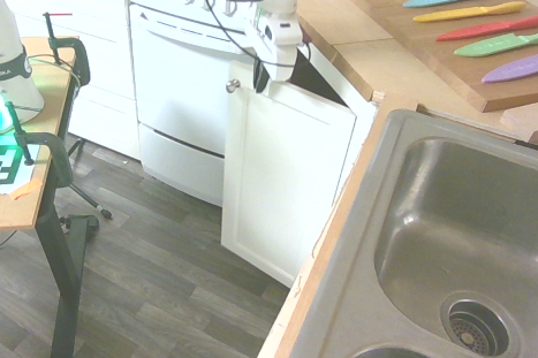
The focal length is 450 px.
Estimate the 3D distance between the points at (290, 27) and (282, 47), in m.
0.044
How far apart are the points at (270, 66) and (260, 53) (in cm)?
5.4
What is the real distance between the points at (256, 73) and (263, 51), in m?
0.080
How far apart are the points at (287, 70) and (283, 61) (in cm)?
2.4
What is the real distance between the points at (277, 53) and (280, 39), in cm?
2.8
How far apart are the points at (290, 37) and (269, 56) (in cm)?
7.4
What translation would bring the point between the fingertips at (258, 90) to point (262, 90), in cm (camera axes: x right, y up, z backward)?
0.7, 0.0, 0.7
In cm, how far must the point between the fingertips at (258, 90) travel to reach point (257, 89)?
1.5
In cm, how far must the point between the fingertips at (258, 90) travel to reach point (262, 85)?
2.3
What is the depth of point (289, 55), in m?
0.886
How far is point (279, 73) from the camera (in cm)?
90.1
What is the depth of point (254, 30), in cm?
99.2
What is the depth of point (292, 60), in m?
0.892
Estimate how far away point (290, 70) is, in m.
0.906
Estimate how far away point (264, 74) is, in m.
1.002
